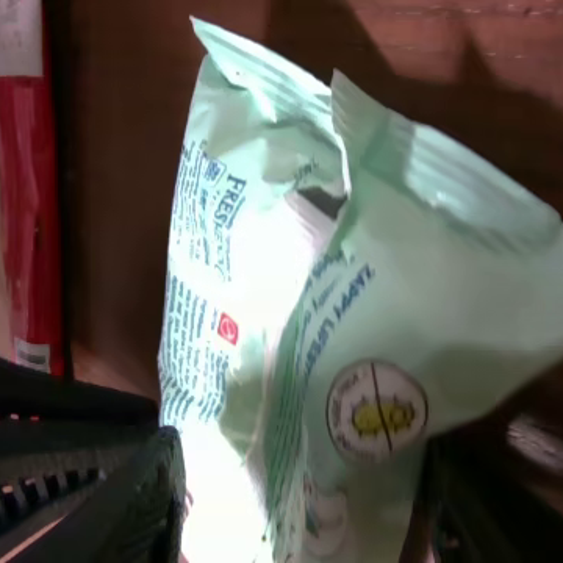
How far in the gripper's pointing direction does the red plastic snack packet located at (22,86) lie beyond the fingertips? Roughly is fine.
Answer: Roughly 86 millimetres.
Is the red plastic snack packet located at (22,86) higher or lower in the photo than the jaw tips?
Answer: Higher.
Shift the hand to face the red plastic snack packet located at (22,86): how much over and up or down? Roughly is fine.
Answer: 79 millimetres left, 61 millimetres up.
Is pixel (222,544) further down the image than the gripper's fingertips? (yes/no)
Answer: Yes.
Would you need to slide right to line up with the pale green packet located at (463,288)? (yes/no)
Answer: Yes.
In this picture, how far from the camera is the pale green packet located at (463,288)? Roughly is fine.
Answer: Roughly 69 millimetres.
